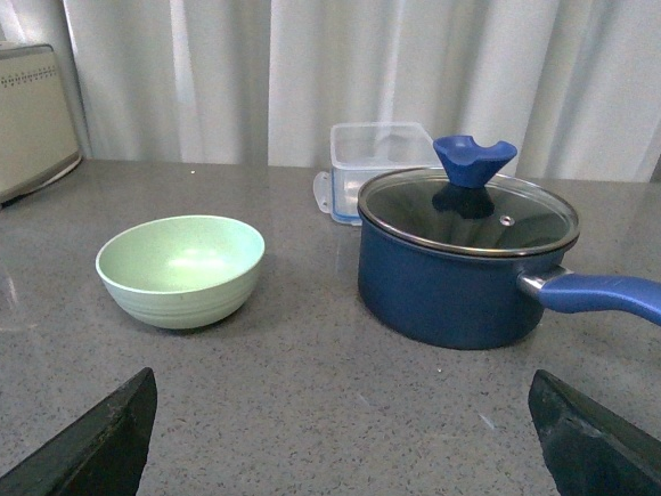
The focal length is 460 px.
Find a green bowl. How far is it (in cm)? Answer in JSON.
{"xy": [178, 273], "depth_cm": 41.5}
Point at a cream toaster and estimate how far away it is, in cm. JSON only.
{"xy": [3, 136], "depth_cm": 56.2}
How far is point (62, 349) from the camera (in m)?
0.343
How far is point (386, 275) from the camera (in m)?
0.341
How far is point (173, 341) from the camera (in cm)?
34.9
